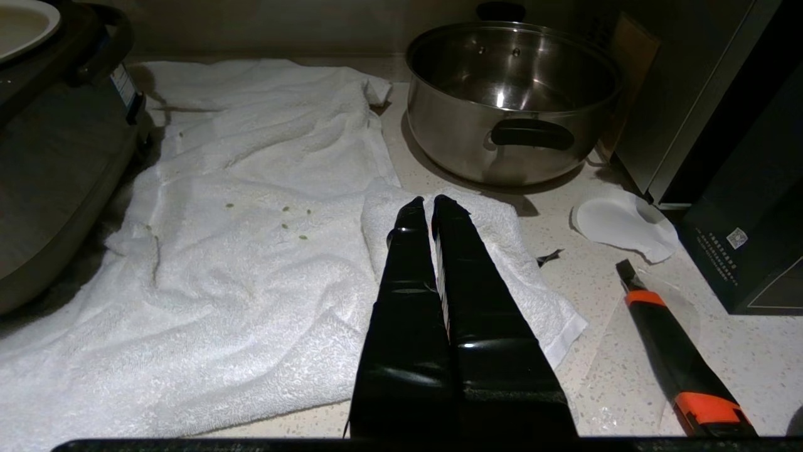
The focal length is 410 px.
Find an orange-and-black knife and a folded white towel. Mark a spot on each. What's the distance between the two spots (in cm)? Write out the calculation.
Orange-and-black knife: at (677, 358), depth ~ 32.7 cm
Folded white towel: at (502, 251), depth ~ 33.7 cm
Offset across the image ~ 16.3 cm
Depth offset = 33.7 - 32.7 = 1.0 cm
Straight-line distance = sqrt(offset across the image**2 + depth offset**2) = sqrt(16.3**2 + 1.0**2) = 16.3 cm
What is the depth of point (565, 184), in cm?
49.6
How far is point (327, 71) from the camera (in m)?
0.627
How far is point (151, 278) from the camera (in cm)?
36.7
